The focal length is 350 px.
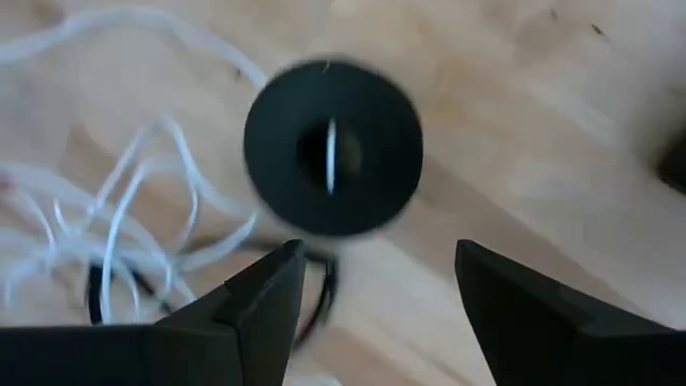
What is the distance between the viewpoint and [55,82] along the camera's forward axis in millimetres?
188

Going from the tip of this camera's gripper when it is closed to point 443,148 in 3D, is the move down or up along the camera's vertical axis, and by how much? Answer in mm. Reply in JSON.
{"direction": "up", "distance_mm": 39}

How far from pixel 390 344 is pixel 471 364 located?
0.044 metres

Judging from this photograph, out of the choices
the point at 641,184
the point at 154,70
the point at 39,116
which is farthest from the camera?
the point at 39,116

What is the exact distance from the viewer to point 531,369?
6.9cm

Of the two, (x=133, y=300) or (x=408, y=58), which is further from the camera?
(x=133, y=300)

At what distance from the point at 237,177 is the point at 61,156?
113 mm

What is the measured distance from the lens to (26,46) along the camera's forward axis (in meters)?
0.185

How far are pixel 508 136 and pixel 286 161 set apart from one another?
95 millimetres

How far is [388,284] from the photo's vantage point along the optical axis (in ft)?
0.592

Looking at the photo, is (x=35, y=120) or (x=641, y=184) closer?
(x=641, y=184)

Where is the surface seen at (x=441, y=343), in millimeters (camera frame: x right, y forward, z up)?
(49, 184, -80)

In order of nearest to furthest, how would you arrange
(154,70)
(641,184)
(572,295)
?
1. (572,295)
2. (641,184)
3. (154,70)

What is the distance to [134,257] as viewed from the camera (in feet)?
0.691

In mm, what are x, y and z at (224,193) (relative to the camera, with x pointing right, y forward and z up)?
(-67, 184, 0)

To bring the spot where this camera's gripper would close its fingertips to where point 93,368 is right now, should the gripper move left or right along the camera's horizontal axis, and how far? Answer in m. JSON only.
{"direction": "left", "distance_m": 0.037}

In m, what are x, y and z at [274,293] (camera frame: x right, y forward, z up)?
(-0.017, 0.077, -0.022)

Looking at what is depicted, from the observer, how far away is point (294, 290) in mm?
92

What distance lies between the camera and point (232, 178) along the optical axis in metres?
0.181

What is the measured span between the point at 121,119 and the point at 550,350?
213mm

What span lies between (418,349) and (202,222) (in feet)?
0.454

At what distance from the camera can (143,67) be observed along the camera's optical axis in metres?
0.174

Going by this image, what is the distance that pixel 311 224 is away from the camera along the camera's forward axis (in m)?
0.140

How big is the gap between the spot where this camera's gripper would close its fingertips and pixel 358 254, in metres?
0.071

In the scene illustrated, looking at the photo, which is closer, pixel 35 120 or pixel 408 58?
pixel 408 58

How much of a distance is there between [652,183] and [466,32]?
0.100 meters

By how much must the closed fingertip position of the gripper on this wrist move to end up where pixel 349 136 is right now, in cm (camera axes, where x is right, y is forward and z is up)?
(-1.0, 1.9, 4.0)
